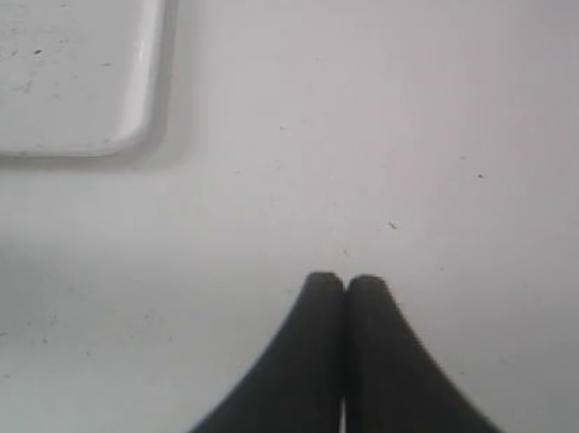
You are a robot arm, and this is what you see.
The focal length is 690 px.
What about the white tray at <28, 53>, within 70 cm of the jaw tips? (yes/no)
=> Yes.
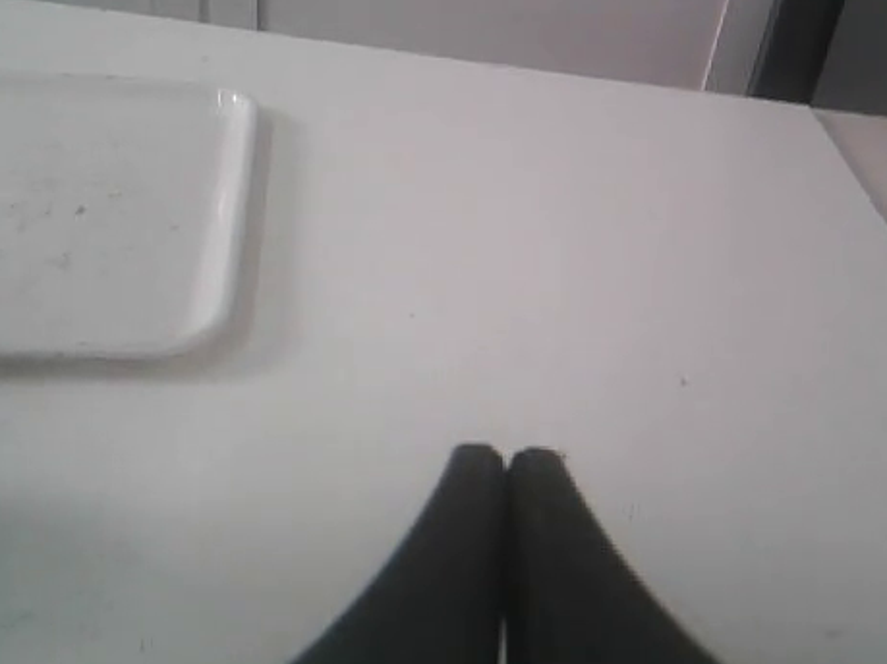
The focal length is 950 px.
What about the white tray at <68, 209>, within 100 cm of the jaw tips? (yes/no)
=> Yes.
